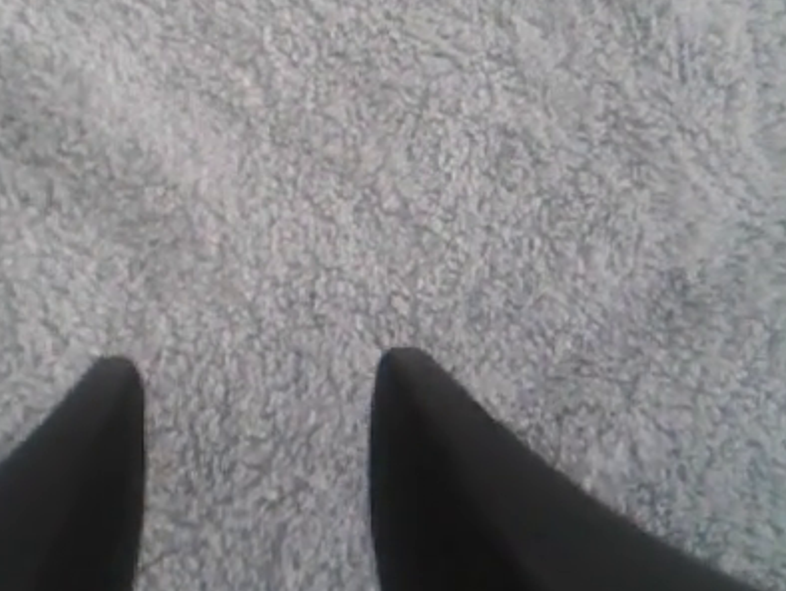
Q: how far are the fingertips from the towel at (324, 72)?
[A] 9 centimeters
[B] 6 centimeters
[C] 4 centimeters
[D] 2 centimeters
[A]
